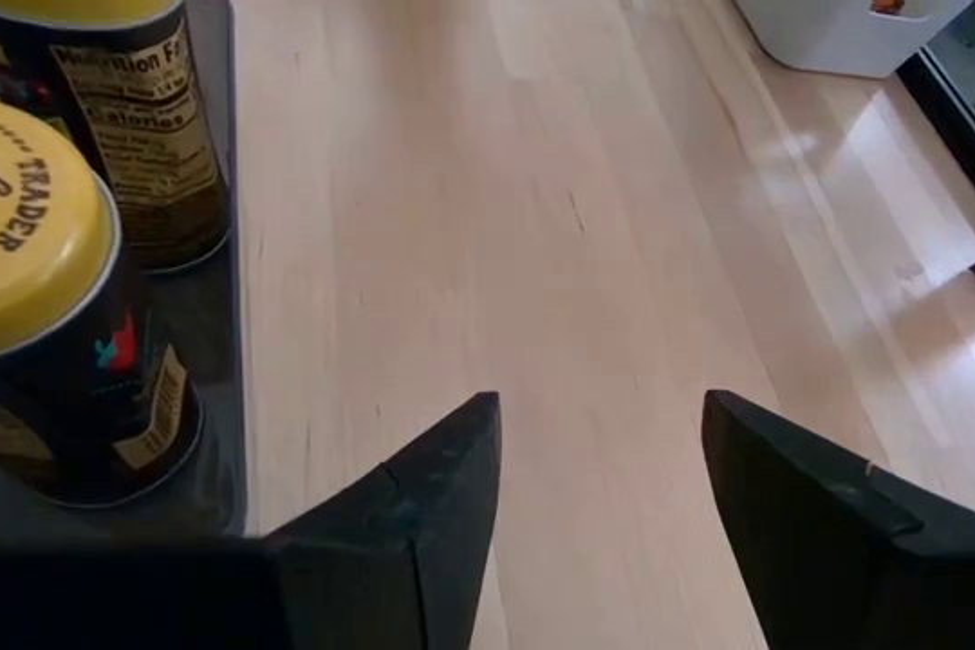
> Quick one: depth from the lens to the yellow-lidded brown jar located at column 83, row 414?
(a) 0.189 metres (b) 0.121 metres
(b) 0.121 metres
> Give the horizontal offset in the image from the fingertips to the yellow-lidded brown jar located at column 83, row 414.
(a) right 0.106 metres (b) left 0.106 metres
(b) left 0.106 metres
